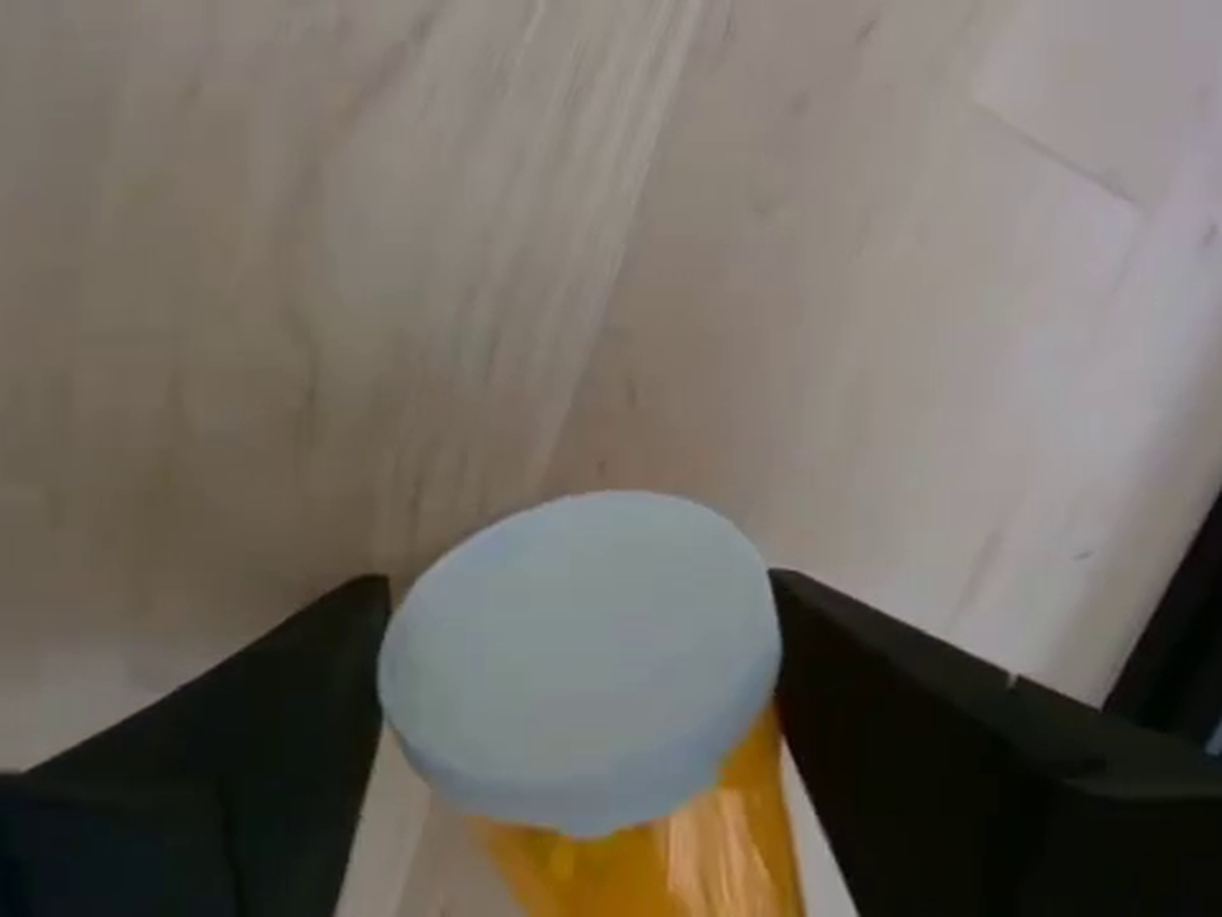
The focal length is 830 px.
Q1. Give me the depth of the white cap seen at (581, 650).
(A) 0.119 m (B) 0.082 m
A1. B

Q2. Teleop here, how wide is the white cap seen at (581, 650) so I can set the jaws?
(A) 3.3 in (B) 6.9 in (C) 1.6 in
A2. C

